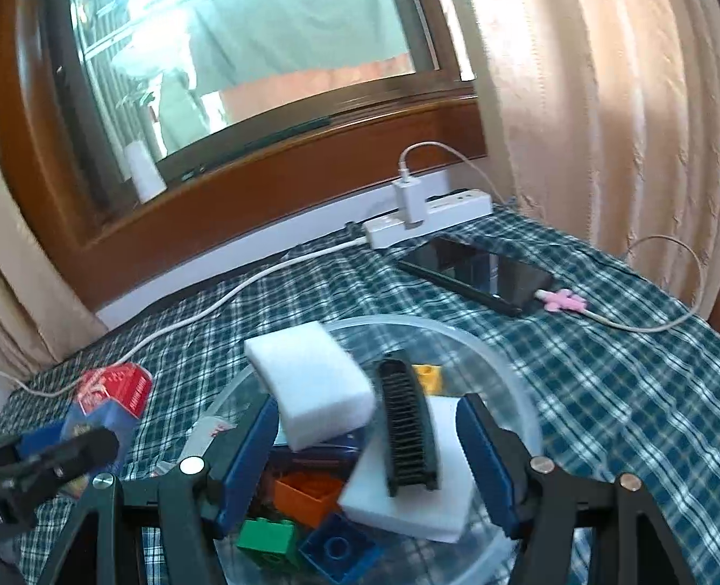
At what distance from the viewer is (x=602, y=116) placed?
1.246ft

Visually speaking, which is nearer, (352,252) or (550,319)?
(550,319)

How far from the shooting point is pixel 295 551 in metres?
0.128

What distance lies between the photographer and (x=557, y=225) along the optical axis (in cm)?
48.6

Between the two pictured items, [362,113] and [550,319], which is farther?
[362,113]

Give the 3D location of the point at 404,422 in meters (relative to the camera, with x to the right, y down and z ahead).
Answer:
(0.022, 0.065, 0.155)

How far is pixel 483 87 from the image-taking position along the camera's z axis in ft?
1.230

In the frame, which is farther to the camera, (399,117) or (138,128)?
(138,128)

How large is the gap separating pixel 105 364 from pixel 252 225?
33.5 centimetres

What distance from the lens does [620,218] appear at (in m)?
0.518

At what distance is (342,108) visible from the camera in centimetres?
52.9

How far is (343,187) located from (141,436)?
445 millimetres

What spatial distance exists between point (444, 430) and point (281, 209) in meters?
0.435

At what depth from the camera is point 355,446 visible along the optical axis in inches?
6.55

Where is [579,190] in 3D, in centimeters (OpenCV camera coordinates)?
(37.1, -18.1, 45.5)

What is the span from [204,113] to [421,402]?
1.675m

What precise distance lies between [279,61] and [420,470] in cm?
168.5

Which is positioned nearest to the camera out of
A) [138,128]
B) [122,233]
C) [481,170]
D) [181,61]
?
[122,233]

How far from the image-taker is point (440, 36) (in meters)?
0.501

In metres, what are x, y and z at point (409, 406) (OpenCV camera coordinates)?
(0.026, 0.059, 0.165)

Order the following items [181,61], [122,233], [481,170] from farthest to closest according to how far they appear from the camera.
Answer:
[181,61], [481,170], [122,233]

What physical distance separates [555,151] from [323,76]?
4.423 feet

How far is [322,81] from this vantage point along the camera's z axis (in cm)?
137.5
